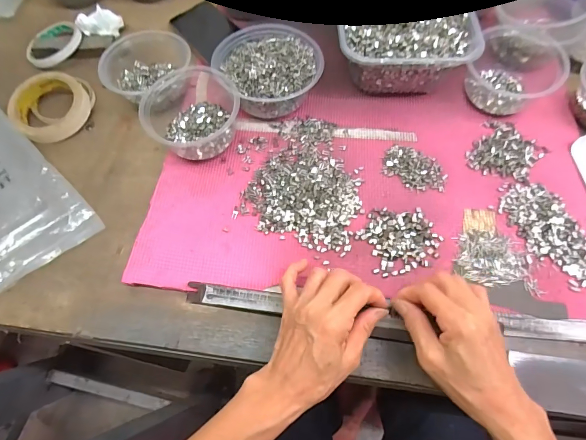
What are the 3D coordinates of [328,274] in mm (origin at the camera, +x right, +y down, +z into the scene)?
(34, 53, 350)

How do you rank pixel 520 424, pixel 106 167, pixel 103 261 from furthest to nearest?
pixel 106 167
pixel 103 261
pixel 520 424

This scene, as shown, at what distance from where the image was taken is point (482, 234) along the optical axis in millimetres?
405

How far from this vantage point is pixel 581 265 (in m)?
0.385

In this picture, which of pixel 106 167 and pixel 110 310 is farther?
pixel 106 167

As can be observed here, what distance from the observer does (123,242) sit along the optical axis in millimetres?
417

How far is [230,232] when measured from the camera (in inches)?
16.27

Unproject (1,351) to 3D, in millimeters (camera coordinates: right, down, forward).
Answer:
(-826, 373, 1029)

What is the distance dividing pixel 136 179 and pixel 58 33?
309mm

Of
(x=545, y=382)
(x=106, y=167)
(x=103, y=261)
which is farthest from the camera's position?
(x=106, y=167)

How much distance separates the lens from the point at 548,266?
387 millimetres

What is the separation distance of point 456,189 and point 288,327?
0.859 feet

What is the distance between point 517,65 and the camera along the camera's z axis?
50.7 cm

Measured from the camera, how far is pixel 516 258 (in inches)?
15.42

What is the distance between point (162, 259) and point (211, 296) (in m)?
0.070

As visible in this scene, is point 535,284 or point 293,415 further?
point 535,284

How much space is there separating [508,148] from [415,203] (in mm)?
141

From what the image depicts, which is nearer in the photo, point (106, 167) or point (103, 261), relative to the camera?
point (103, 261)

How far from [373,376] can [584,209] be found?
318 mm

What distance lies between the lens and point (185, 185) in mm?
439

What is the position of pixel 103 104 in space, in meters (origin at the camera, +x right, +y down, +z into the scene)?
(-0.266, -0.163, 0.510)

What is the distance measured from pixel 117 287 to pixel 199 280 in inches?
3.47

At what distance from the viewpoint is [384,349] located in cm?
36.8
